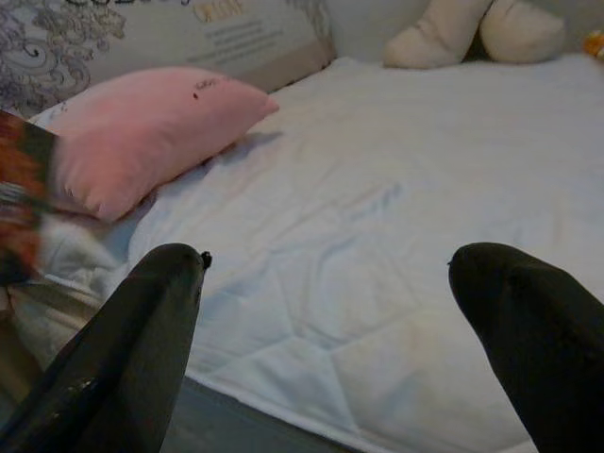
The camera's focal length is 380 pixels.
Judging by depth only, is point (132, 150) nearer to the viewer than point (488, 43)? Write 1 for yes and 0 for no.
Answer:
1
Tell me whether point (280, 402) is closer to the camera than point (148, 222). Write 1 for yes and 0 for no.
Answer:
1
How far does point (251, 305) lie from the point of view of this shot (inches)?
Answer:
13.7 inches
